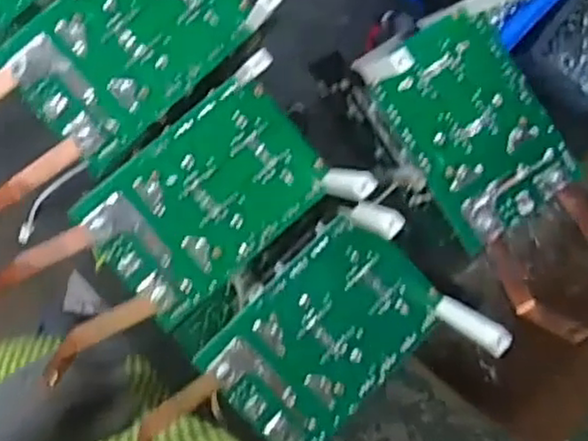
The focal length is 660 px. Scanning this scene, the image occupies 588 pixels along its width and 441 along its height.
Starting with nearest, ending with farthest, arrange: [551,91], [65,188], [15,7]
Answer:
1. [15,7]
2. [65,188]
3. [551,91]

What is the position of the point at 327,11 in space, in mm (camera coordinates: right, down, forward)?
(31, -200, 609)

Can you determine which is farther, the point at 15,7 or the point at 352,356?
the point at 352,356

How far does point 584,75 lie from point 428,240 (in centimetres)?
22.9

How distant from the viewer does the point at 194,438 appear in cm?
52.8

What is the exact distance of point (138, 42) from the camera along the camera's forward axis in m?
0.458

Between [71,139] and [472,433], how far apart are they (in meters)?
1.233

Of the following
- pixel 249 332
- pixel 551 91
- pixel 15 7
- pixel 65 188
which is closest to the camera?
pixel 15 7

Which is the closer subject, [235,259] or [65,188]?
[235,259]

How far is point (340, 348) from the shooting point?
1.682ft

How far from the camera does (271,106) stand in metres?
0.484

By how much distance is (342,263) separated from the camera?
1.659 ft

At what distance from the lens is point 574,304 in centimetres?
130.1

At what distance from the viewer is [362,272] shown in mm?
509

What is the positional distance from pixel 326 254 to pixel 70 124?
21.1cm

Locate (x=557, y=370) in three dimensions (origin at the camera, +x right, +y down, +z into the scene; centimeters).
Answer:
(46.7, 25.7, 128.5)

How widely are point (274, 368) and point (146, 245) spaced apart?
0.428 feet

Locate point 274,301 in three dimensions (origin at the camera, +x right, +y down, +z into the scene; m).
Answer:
(-0.016, 0.057, 0.499)

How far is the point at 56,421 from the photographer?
49.0 cm

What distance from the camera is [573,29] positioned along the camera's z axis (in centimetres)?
64.2

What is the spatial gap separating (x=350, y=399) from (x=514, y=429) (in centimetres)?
88.6

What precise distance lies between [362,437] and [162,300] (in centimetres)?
107.9
